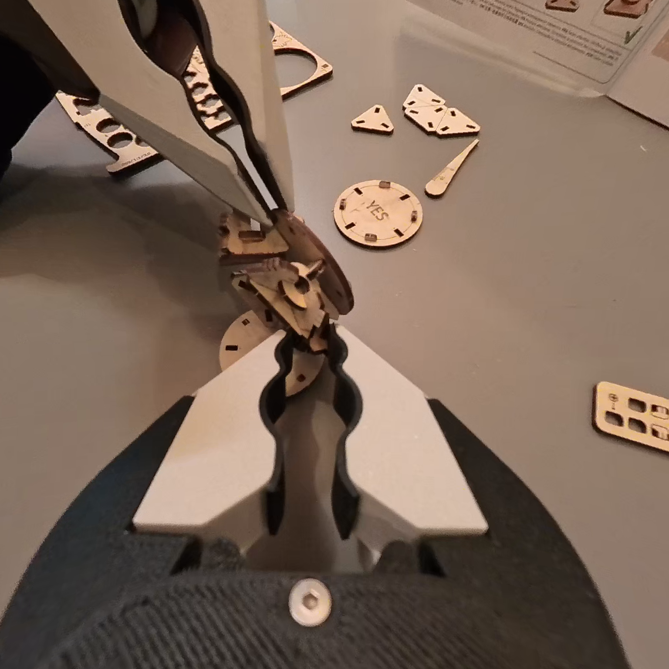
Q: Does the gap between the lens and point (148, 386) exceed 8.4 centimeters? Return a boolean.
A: true
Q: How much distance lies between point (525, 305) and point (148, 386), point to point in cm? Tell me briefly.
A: Approximately 19.9 centimeters.
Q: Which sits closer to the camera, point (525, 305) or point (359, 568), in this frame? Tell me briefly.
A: Point (359, 568), I think.
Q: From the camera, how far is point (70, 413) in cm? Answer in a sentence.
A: Point (70, 413) sits about 16.0 centimeters away.
